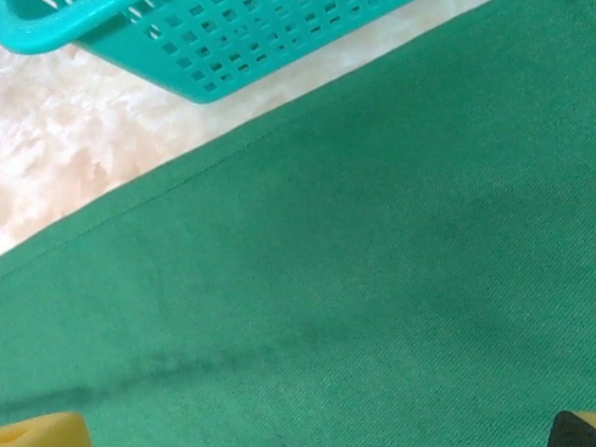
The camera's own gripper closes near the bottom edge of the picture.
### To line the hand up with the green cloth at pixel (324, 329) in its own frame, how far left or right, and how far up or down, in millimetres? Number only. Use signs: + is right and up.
[2, -54]

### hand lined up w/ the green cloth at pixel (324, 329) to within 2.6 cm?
No.

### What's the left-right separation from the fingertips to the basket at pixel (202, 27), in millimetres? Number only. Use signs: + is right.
-53

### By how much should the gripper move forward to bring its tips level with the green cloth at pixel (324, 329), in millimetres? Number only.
115

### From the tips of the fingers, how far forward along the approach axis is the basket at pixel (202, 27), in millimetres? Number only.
171

